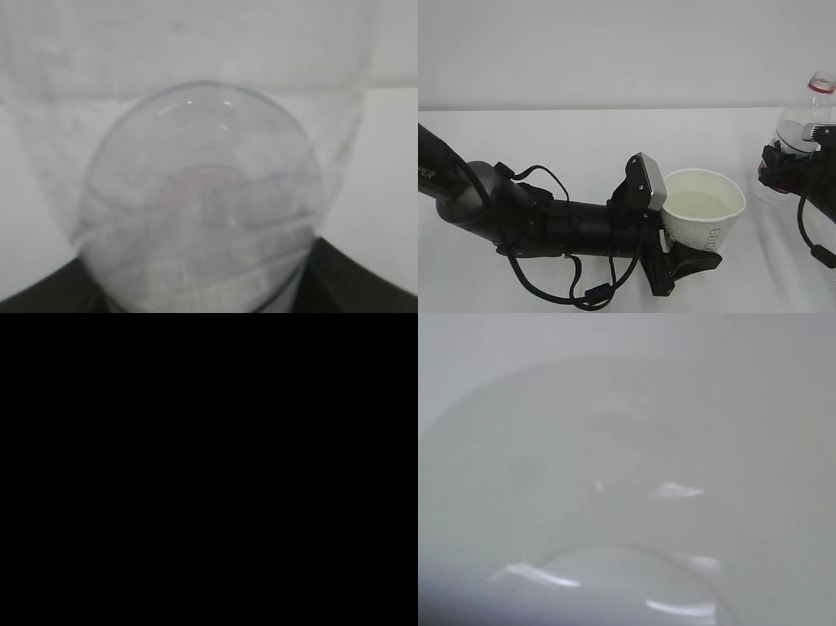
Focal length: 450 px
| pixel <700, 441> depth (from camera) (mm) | 191 |
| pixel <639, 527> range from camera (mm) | 185 |
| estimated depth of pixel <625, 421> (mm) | 191 |
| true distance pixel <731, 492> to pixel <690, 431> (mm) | 30 |
